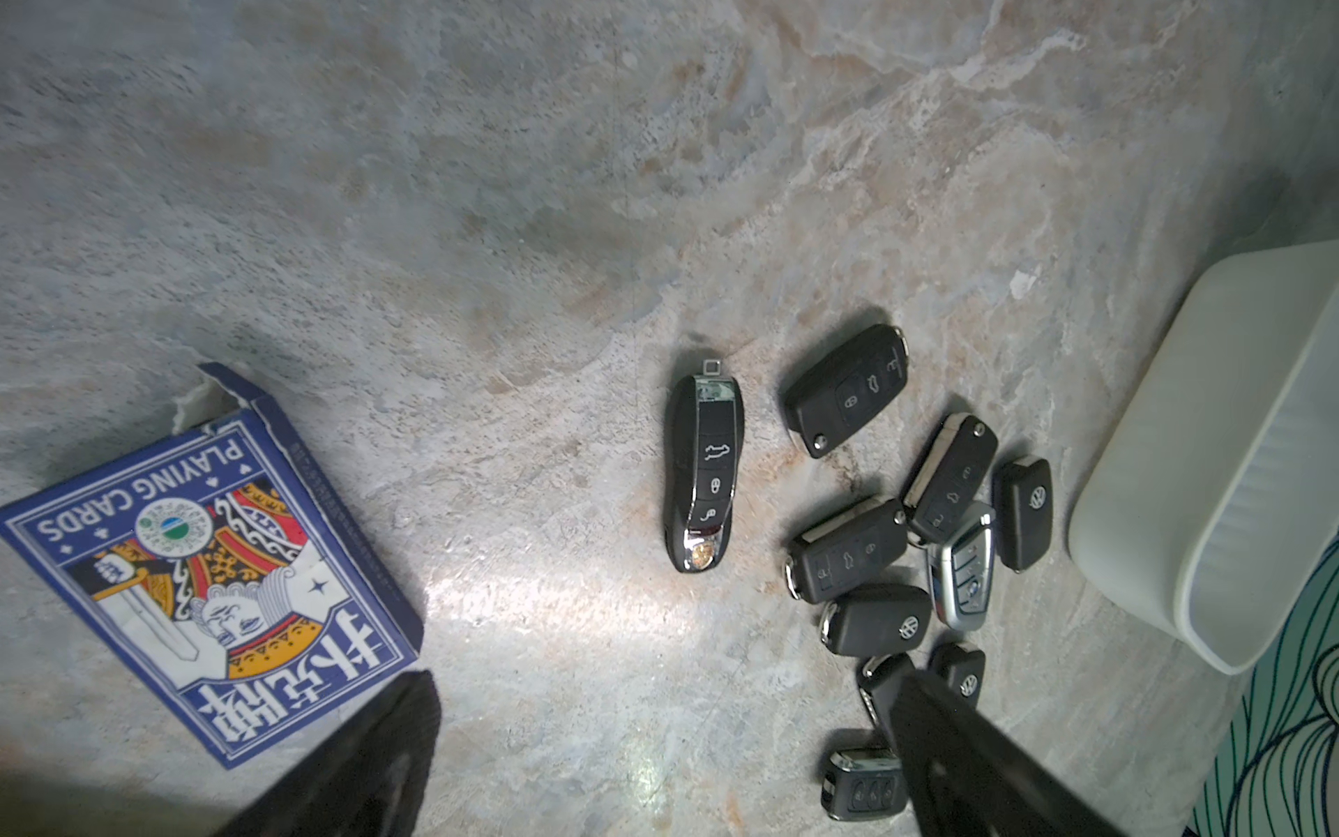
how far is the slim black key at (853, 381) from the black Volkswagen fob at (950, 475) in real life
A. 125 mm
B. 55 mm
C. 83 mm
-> C
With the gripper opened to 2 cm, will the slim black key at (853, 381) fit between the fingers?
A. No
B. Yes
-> A
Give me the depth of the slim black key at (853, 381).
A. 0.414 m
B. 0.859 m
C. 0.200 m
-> C
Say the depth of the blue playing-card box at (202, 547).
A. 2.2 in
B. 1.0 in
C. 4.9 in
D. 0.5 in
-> C
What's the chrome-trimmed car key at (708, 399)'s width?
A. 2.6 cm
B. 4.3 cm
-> A
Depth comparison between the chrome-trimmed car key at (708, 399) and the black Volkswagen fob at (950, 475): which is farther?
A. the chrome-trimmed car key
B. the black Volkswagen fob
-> B
